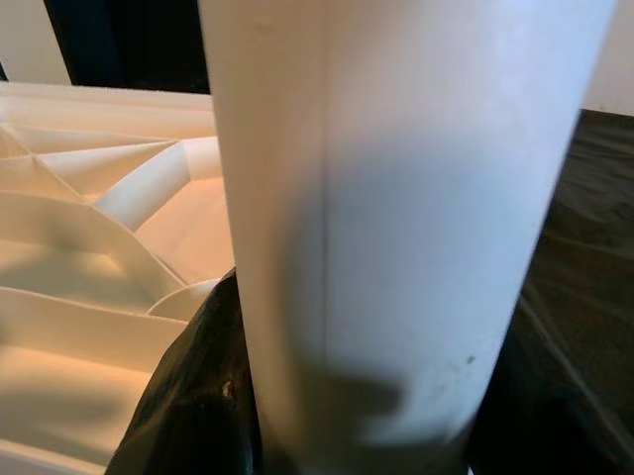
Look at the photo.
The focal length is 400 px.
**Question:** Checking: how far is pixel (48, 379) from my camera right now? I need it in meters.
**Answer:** It's roughly 0.154 m from the lens.

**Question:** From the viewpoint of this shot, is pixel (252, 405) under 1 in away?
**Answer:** No.

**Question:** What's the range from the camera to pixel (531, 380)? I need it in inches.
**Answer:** I'd say 2.2 in.

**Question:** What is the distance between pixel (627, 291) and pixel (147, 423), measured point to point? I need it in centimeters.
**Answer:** 34.8 cm

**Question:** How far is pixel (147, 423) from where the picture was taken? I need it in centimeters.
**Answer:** 5.6 cm or so.

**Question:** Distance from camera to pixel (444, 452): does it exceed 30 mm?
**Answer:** Yes.

